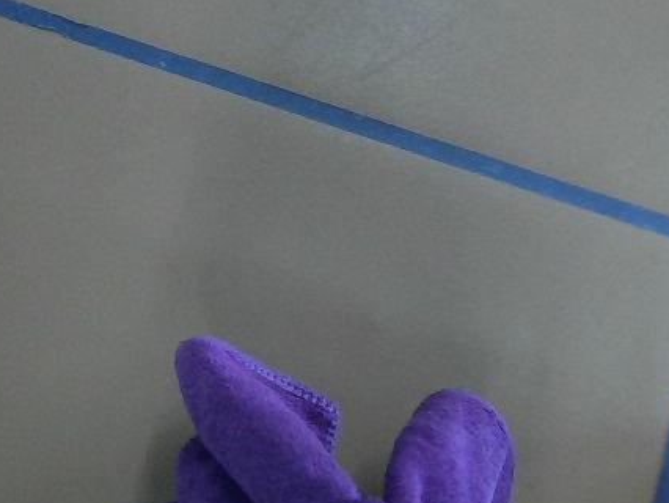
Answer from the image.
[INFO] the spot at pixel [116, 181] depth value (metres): 0.335
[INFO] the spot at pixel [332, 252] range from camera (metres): 0.342
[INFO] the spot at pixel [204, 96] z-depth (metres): 0.345
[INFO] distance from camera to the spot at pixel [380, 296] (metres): 0.341
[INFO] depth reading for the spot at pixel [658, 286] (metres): 0.356
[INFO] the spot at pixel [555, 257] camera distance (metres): 0.352
